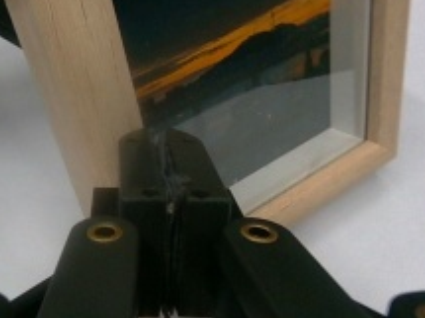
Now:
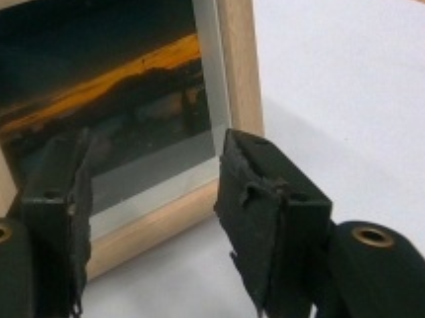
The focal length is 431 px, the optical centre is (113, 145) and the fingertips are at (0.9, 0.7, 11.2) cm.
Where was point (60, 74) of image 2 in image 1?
[187, 30]
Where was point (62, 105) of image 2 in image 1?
[187, 69]
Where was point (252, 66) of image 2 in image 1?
[404, 17]
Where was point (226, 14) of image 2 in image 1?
out of view
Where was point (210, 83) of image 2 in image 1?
[337, 42]
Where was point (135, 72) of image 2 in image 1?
[264, 28]
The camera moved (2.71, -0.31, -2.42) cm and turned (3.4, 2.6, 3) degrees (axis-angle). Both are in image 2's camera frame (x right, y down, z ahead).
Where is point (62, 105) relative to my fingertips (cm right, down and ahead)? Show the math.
Same point in image 1: (187, 69)
Lens distortion: small
Corrected for the turn = (187, 69) rotated by (-3.4, -2.6, -3) degrees = (163, 92)
Shift in x = 163 - 62 = 101 px
Pixels from centre = 163 - 113 = 50 px
Depth = (focal length * move right - pixels from centre * move ahead) / shift = (431 * 2.71 - 50 * (-2.42)) / 101 = (1168.01 - (-121)) / 101 = 1289.01 / 101 = 12.8 cm
Right of the camera = (x - centre x) * depth / focal length = (62 - 113) * 12.8 / 431 = -1.5 cm
Down from the camera = (y - centre y) * depth / focal length = (105 - 145) * 12.8 / 431 = -1.2 cm
Offset = (right, down, depth) - fingertips = (-1.5, -1.2, 12.8) - (0.9, 0.7, 11.2) = (-2.4, -1.9, 1.6) cm
Is that point where the fingertips would close? no
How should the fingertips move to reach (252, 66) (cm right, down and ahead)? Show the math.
Same point in image 1: (404, 17)
Lens distortion: small
Corrected for the turn = (404, 17) rotated by (-3.4, -2.6, -3) degrees = (366, 34)
Shift in x = 366 - 252 = 114 px
Pixels from centre = 366 - 113 = 253 px
Depth = (focal length * move right - pixels from centre * move ahead) / shift = (431 * 2.71 - 253 * (-2.42)) / 114 = (1168.01 - (-612.26)) / 114 = 1780.27 / 114 = 15.6 cm
Right of the camera = (x - centre x) * depth / focal length = (252 - 113) * 15.6 / 431 = 5.0 cm
Down from the camera = (y - centre y) * depth / focal length = (66 - 145) * 15.6 / 431 = -2.9 cm
Offset = (right, down, depth) - fingertips = (5.0, -2.9, 15.6) - (0.9, 0.7, 11.2) = (4.1, -3.6, 4.4) cm
Is that point where the fingertips would close? no
